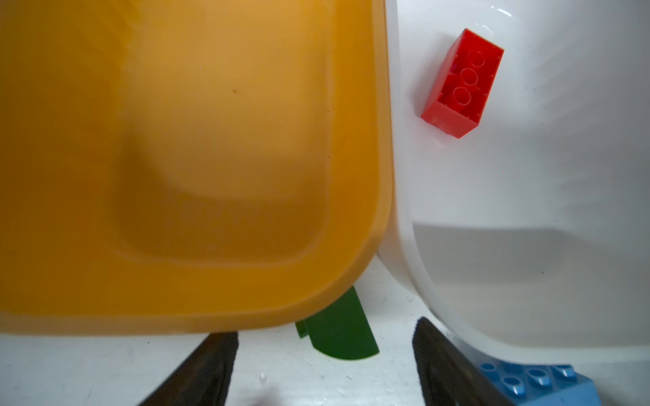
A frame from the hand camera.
Which way would a fan aimed from the light-blue lego @ column 538, row 386 at the green lego @ column 339, row 334 push the air, left or right as seen by the camera? Answer: Left
Would nudging the light-blue lego @ column 538, row 386 a little to the right in the camera's view make the gap between the light-blue lego @ column 538, row 386 and the gripper smaller or larger? Answer: Larger
